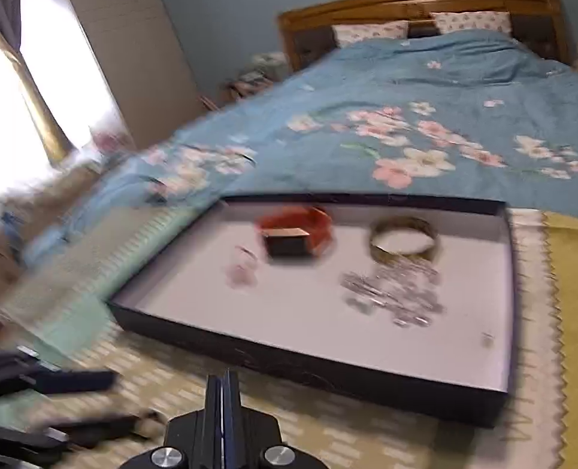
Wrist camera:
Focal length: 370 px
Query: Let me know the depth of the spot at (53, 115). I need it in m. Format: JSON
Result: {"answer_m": 2.127}
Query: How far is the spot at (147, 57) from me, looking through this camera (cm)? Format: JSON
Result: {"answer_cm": 242.3}
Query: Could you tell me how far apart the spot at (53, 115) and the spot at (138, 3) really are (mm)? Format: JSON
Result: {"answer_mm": 1099}
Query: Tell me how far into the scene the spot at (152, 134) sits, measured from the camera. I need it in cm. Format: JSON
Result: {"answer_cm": 253.8}
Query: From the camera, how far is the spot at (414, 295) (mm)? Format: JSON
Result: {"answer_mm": 248}
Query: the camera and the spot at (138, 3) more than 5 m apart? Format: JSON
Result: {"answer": false}
